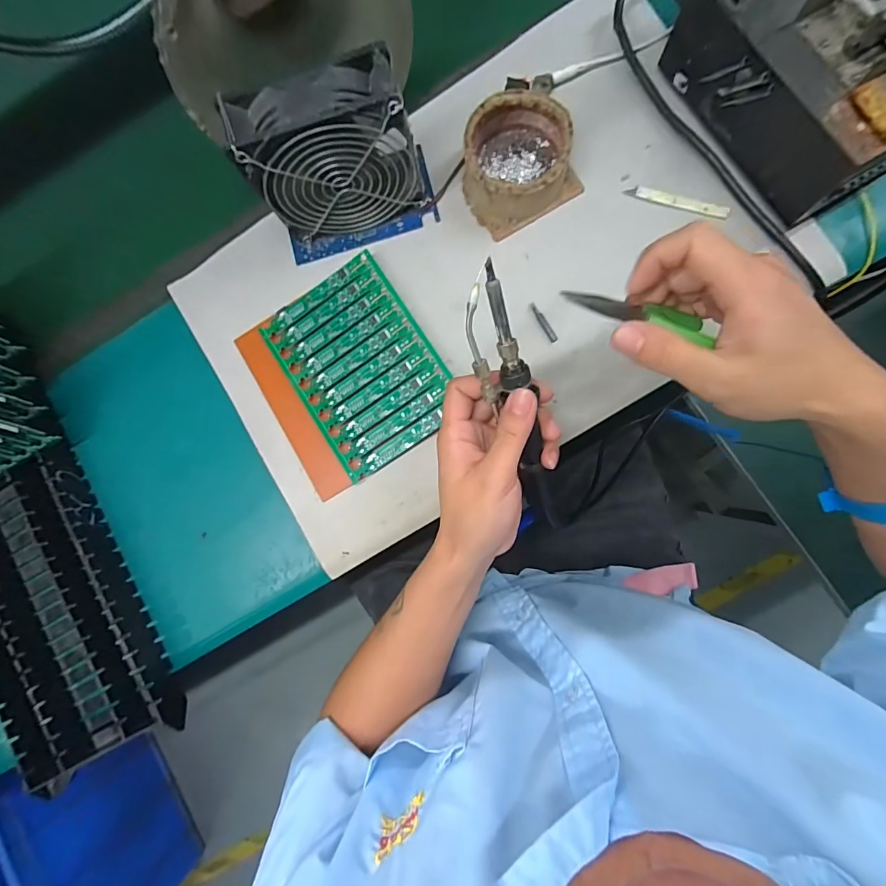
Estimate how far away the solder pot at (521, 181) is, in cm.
35.8
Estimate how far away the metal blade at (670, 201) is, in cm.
36.4
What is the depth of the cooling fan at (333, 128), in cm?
33.5
